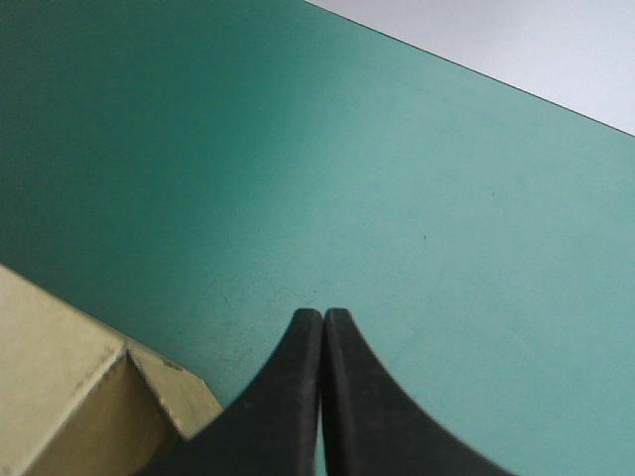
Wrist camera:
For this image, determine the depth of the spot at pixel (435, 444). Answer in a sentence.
The camera is 2.6 in from the spot at pixel (435, 444).
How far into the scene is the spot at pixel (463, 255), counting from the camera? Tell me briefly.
About 18.0 in.
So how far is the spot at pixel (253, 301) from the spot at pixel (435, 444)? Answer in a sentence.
It comes to 14.1 in.
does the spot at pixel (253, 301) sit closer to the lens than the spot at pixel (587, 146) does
Yes
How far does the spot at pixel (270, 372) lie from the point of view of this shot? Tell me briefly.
Roughly 3.5 in.
